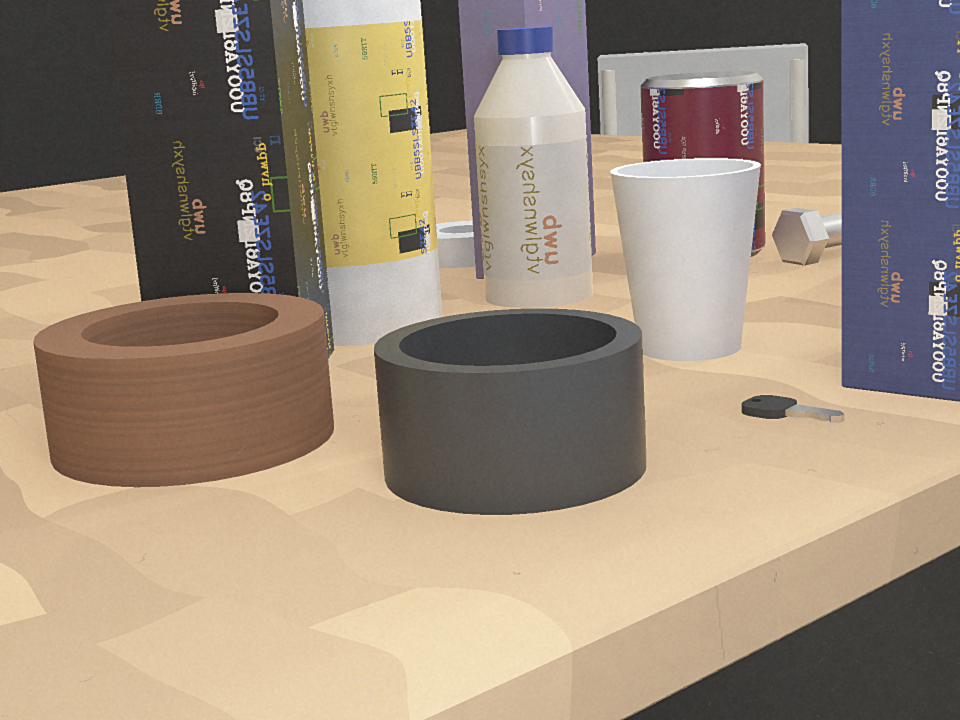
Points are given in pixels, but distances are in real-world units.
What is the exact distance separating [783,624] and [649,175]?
291 mm

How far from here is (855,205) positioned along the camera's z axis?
554 millimetres

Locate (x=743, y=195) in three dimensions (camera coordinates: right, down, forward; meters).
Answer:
(0.115, -0.072, 0.613)

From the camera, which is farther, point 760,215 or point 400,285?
point 760,215

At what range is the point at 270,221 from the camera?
0.600 metres

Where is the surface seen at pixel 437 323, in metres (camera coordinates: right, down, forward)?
(-0.016, -0.013, 0.520)

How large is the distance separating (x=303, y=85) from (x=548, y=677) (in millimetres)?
364

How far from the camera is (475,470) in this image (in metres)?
0.456

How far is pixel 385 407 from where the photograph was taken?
1.570 feet

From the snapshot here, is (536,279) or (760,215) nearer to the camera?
(536,279)

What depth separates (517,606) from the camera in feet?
1.275

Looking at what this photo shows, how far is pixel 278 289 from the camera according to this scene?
1.993ft

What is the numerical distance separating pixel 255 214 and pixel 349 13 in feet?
0.411

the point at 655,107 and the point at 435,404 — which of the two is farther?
the point at 655,107

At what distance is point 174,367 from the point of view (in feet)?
1.632

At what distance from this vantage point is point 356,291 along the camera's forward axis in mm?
696

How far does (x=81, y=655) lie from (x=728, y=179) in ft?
1.149
